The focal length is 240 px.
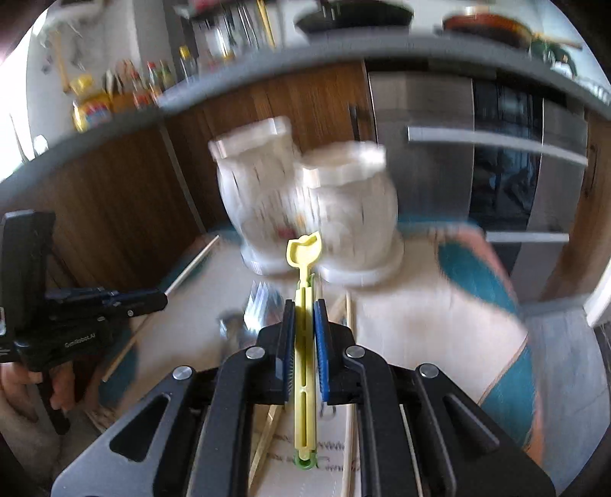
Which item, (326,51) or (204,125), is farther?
(204,125)

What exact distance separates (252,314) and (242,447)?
0.192m

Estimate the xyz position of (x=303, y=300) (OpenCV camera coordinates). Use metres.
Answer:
(0.000, 0.026, 0.124)

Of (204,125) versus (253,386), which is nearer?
(253,386)

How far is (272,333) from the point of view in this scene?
3.72 inches

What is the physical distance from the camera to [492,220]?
0.425 meters

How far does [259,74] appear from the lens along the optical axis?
12.98 inches

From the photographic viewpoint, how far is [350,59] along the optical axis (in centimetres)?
30.0

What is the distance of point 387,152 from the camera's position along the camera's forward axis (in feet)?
1.301

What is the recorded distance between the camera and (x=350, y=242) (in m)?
0.186

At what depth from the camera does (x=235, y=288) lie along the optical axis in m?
0.266

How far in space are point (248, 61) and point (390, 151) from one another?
0.318 m

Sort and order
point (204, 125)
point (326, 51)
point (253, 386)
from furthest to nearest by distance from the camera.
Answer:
point (204, 125) > point (326, 51) > point (253, 386)

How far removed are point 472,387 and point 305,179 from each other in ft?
0.677

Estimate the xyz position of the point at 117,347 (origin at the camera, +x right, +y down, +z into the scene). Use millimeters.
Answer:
(-232, 122, 208)

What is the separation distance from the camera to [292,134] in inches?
16.52

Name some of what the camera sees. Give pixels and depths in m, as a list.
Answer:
- utensil holder [306,191]: 0.186 m
- metal fork [260,302]: 0.240 m
- chopstick [191,268]: 0.316 m

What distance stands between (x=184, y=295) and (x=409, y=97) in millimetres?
476
